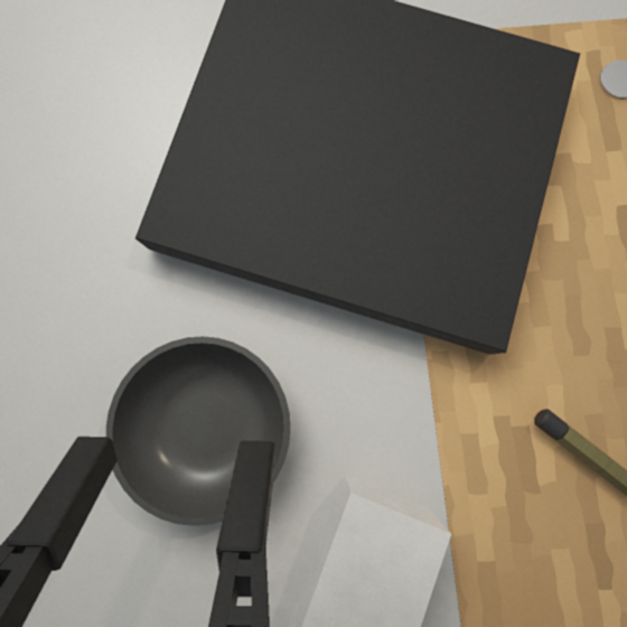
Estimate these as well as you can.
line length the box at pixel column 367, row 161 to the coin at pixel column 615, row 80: 14.9 cm
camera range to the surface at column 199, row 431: 20.8 cm
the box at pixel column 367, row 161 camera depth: 20.9 cm
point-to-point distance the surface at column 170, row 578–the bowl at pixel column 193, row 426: 7.0 cm
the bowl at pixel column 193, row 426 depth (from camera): 20.8 cm
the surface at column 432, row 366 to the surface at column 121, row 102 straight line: 21.4 cm
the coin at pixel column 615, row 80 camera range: 23.6 cm
